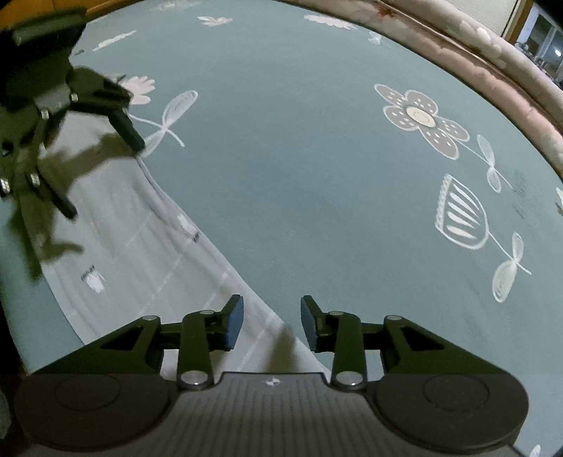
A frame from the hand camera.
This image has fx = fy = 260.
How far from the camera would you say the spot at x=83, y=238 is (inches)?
Approximately 7.9 inches.
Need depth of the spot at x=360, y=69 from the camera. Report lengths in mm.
The depth is 375 millimeters.
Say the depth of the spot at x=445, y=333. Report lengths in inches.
It's about 7.3 inches away.
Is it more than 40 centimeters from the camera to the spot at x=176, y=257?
nope
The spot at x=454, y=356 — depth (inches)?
It's 2.2 inches away.
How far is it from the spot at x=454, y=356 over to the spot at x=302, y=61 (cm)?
That's roughly 45.9 centimeters.
